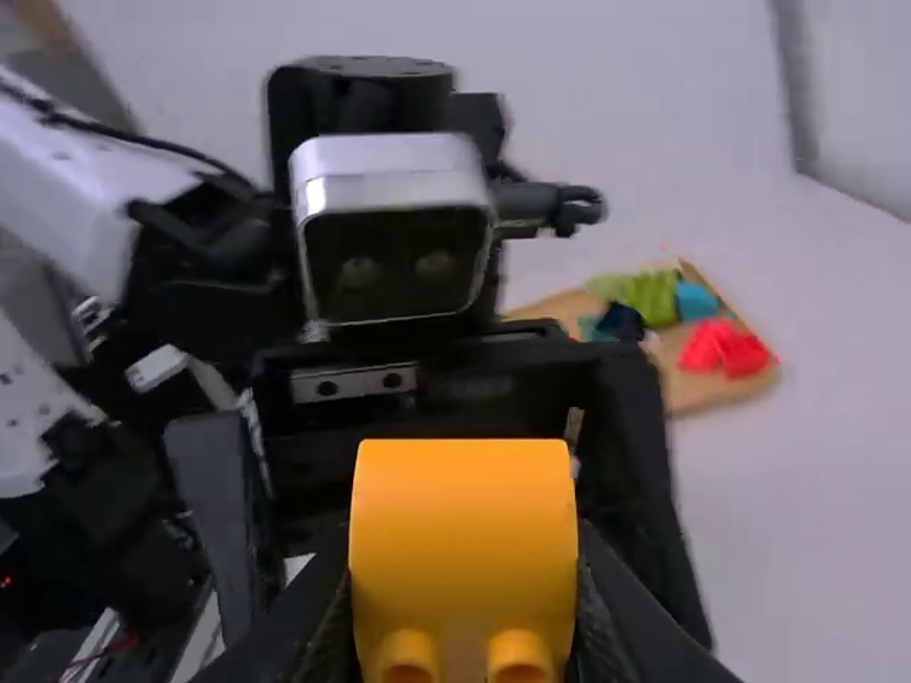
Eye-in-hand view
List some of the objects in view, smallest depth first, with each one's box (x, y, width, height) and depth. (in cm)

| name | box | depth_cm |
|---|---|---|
| wooden tray | [507, 260, 274, 155] | 46.7 |
| dark blue object | [595, 302, 51, 40] | 53.0 |
| teal block | [676, 280, 44, 42] | 53.4 |

